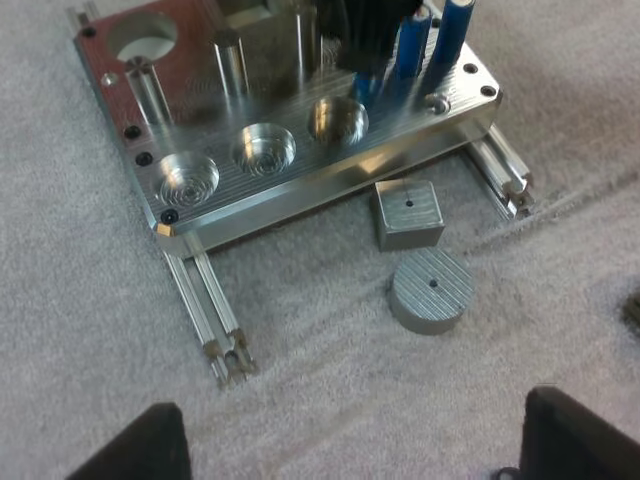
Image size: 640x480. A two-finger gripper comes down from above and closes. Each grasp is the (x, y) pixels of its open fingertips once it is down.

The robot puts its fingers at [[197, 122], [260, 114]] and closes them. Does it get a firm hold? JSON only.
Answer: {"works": false, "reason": "misses"}

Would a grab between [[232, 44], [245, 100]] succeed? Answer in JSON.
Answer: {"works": true}

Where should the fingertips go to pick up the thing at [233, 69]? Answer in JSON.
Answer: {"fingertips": [[202, 78], [262, 69]]}

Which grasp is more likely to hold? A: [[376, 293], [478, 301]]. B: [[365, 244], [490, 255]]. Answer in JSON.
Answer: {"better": "A", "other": "slips"}

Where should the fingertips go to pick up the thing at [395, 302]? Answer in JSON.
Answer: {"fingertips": [[376, 276], [479, 319]]}

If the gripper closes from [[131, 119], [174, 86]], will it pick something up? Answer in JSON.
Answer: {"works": true}

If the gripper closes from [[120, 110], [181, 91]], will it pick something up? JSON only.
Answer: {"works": true}

